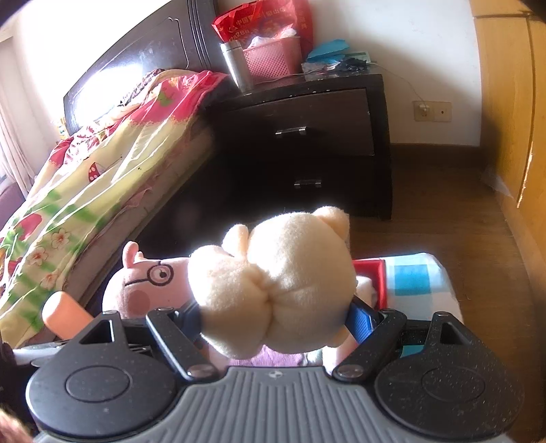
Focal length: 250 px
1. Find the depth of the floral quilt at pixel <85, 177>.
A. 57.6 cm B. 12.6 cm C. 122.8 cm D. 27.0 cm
A. 57.6 cm
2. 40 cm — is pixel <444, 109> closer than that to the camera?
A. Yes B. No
B. No
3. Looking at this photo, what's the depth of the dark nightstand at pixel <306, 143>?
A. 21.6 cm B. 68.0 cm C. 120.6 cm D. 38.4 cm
B. 68.0 cm
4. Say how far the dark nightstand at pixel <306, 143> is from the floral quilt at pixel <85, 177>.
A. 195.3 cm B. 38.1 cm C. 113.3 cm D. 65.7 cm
D. 65.7 cm
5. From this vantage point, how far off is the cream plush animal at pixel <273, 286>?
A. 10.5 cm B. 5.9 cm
A. 10.5 cm
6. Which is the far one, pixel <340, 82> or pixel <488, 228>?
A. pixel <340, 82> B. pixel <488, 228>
B. pixel <488, 228>
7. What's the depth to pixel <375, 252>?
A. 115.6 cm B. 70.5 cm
B. 70.5 cm
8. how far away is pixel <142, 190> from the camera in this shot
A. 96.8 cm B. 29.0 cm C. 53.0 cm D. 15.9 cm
C. 53.0 cm
